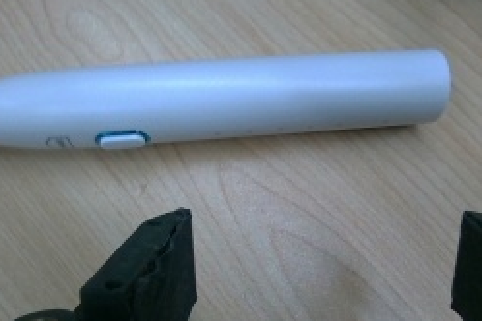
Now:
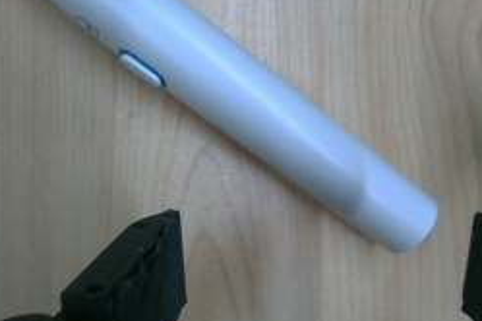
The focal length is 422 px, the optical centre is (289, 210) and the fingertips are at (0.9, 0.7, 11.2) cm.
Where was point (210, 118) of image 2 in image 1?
[204, 135]
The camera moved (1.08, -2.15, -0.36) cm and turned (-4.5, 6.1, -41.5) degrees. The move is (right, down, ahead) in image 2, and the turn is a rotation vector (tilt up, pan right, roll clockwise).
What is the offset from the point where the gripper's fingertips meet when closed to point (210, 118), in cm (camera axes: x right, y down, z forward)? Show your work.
Match in image 1: (204, 135)
Lens distortion: small
Without the rotation = (204, 135) rotated by (4.5, -6.1, 41.5) degrees = (244, 46)
Shift in y = 46 - 118 = -72 px
Pixels from centre = 46 - 210 = -164 px
Depth = (focal length × move down - pixels from centre × move ahead) / shift = (422 × (-2.15) - (-164) × (-0.36)) / (-72) = (-907.3 - 59.04) / (-72) = -966.34 / (-72) = 13.4 cm
Right of the camera = (x - centre x) × depth / focal length = (210 - 289) × 13.4 / 422 = -2.5 cm
Down from the camera = (y - centre y) × depth / focal length = (118 - 210) × 13.4 / 422 = -2.9 cm
From the fingertips = (right, down, depth) - fingertips = (-2.5, -2.9, 13.4) - (0.9, 0.7, 11.2) = (-3.4, -3.6, 2.2) cm
Is that point where the fingertips would close? no
